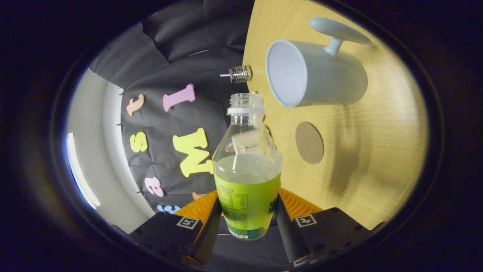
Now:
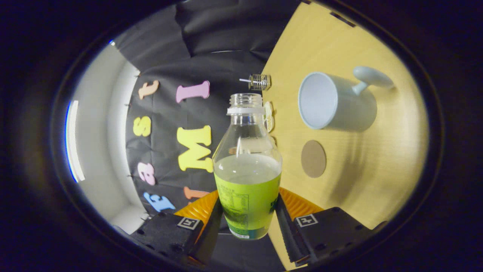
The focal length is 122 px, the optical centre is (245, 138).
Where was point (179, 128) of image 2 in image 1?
[174, 136]
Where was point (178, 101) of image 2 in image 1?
[166, 110]
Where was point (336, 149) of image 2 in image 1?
[331, 127]
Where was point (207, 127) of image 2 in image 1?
[200, 129]
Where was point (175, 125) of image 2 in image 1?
[169, 135]
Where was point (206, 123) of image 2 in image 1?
[198, 126]
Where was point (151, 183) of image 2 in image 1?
[160, 194]
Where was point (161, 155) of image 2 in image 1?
[163, 166]
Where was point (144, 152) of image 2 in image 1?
[147, 167]
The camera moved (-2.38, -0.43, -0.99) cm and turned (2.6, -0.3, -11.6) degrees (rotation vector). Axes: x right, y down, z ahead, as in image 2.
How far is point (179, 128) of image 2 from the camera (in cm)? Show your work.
Same point in image 1: (174, 136)
Lens distortion: too large to triangulate
Depth by eye ≈ 80.9 cm
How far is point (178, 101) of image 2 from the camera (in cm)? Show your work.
Same point in image 1: (166, 110)
Lens distortion: too large to triangulate
Depth by eye ≈ 78.5 cm
